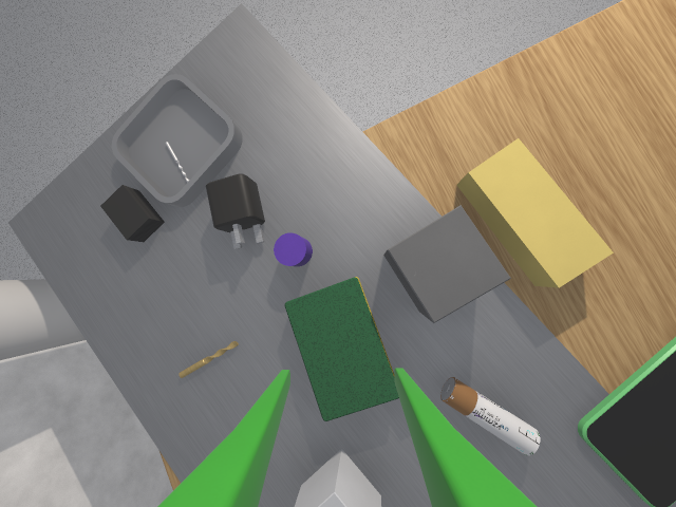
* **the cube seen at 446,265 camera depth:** 183 millimetres.
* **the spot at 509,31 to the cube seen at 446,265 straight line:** 1263 millimetres.
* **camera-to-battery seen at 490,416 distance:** 208 millimetres.
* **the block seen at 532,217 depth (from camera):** 205 millimetres.
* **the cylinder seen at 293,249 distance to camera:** 230 millimetres.
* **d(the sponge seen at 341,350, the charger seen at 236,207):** 145 millimetres.
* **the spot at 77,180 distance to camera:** 288 millimetres.
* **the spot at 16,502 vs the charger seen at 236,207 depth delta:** 138 millimetres.
